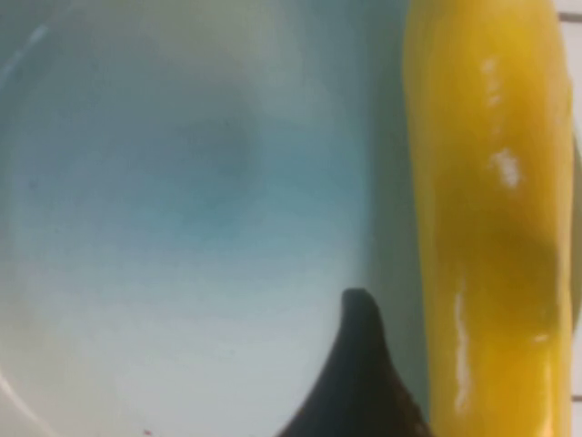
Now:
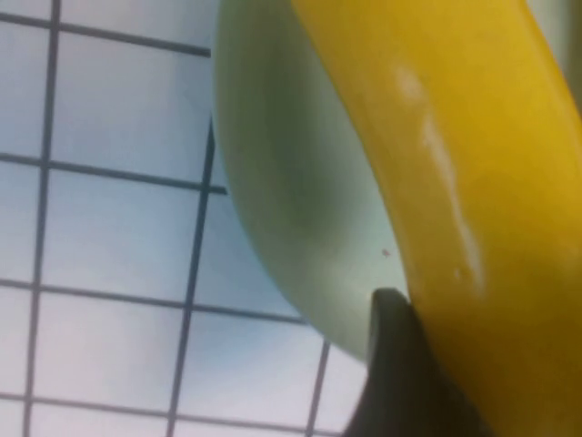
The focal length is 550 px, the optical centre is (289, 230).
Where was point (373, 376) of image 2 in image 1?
on the gripper
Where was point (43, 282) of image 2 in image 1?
out of view
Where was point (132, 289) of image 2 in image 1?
out of view
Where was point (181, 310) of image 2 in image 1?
out of view
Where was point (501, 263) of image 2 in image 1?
out of view
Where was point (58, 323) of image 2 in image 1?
out of view
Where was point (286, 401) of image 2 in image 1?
out of view
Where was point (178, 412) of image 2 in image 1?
out of view
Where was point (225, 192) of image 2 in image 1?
out of view
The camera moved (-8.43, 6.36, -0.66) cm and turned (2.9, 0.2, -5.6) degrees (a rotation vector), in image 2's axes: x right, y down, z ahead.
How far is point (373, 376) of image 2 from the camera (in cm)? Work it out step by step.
In image 1: it moves with the camera, so can't triangulate
Depth ≈ 8.1 cm
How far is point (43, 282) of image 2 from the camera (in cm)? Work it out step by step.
In image 1: out of view, so can't triangulate
Depth ≈ 18.2 cm
